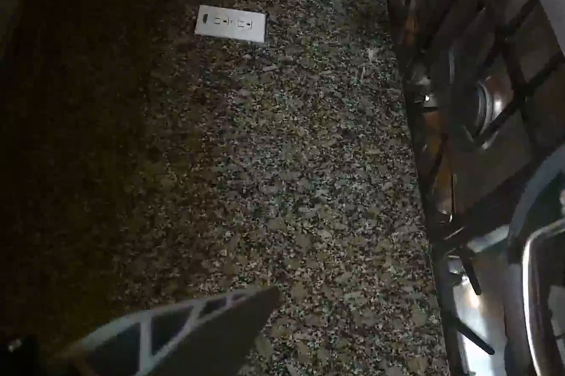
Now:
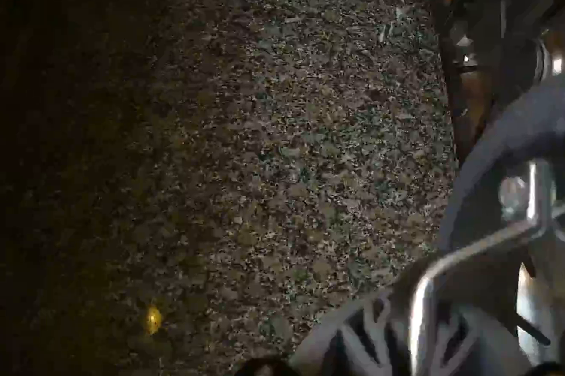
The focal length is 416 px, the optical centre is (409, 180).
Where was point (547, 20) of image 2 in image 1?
[487, 67]
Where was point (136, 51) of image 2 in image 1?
[129, 102]
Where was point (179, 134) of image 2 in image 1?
[169, 177]
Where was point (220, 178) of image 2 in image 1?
[206, 215]
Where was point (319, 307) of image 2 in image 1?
[297, 328]
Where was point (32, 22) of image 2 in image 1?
[34, 78]
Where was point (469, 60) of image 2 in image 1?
[428, 100]
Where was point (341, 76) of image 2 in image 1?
[315, 117]
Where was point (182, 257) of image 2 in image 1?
[174, 287]
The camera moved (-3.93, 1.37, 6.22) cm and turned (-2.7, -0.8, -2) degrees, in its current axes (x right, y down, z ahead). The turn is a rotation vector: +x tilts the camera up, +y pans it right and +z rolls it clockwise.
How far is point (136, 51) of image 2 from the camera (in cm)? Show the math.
Same point in image 1: (129, 102)
Lens distortion: too large to triangulate
Estimated depth ≈ 49.0 cm
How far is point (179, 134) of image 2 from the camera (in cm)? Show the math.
Same point in image 1: (169, 177)
Lens distortion: too large to triangulate
Estimated depth ≈ 47.1 cm
